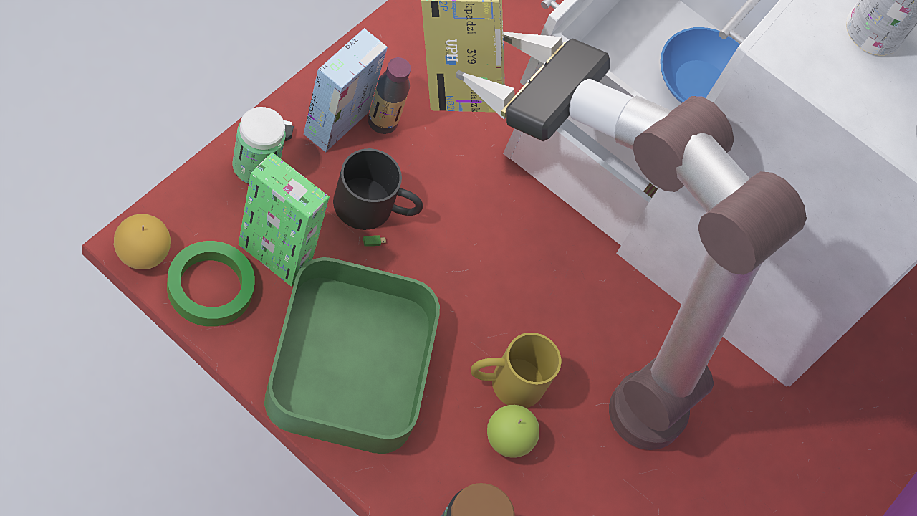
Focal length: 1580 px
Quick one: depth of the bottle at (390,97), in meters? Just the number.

2.04

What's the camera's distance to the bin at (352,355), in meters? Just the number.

1.97

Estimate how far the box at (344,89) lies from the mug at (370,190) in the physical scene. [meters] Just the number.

0.16

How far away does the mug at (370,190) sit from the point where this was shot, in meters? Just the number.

2.07

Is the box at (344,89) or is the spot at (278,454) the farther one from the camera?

spot at (278,454)

